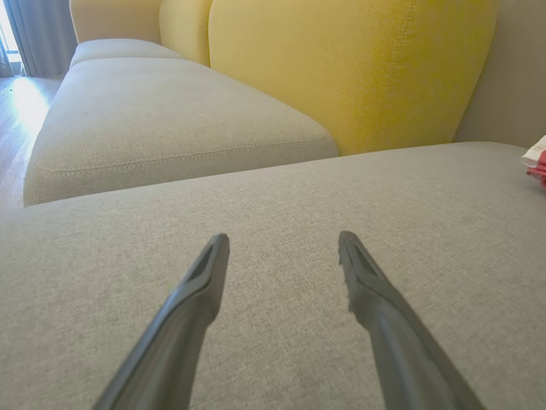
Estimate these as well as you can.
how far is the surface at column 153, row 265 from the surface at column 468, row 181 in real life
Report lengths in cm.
33.4
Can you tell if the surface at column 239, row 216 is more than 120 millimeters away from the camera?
yep
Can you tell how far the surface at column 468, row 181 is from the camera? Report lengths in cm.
30.8
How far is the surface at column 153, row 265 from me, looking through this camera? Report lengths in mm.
177
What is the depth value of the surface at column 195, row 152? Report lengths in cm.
46.3
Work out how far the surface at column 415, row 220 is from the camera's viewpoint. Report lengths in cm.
23.0
